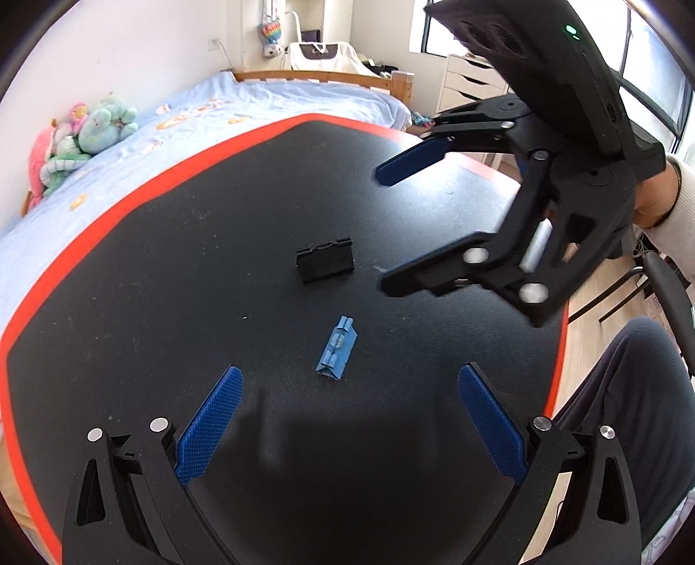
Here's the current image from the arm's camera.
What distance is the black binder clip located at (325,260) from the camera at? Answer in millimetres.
186 mm

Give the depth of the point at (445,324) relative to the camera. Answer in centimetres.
17.6 cm

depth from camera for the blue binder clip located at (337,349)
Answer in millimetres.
146 mm

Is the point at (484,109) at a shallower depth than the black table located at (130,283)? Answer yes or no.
yes

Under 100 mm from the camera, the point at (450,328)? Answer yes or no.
no

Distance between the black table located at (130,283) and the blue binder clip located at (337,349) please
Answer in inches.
7.7 in

